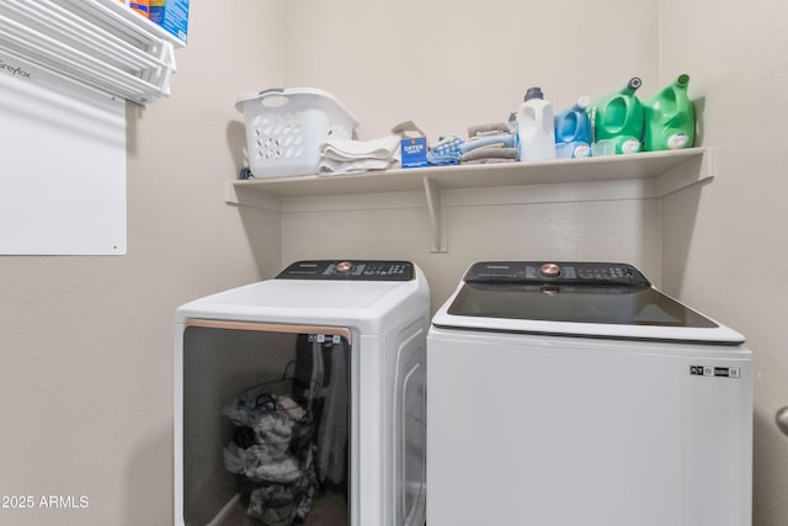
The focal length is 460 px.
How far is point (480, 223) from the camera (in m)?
1.962
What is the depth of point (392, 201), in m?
2.069
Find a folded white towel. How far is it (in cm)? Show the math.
Pixel: (361, 148)
Opposite edges: (320, 150), (398, 147)
Size in the image = √((398 - 320)² + (150 - 147)²) = 78 px
Physical size ≈ 29.5 cm
Distance from the camera = focal length · physical size / size in the image = 460 · 29.5 / 78 = 174.0 cm
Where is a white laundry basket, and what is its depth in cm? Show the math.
Pixel: (291, 129)
Opposite edges: (246, 143), (347, 111)
Size in the image = √((347 - 246)² + (143 - 111)²) = 106 px
Physical size ≈ 41.1 cm
Distance from the camera = focal length · physical size / size in the image = 460 · 41.1 / 106 = 178.4 cm
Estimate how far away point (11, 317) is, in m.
1.158
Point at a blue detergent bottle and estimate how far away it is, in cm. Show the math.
Pixel: (574, 131)
Opposite edges: (569, 158), (581, 96)
Size in the image = √((581 - 569)² + (158 - 96)²) = 63 px
Physical size ≈ 22.0 cm
Distance from the camera = focal length · physical size / size in the image = 460 · 22.0 / 63 = 160.6 cm
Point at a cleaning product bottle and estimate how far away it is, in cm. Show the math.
Pixel: (669, 117)
Opposite edges: (661, 149), (679, 75)
Size in the image = √((679 - 661)² + (149 - 75)²) = 76 px
Physical size ≈ 24.1 cm
Distance from the camera = focal length · physical size / size in the image = 460 · 24.1 / 76 = 145.9 cm
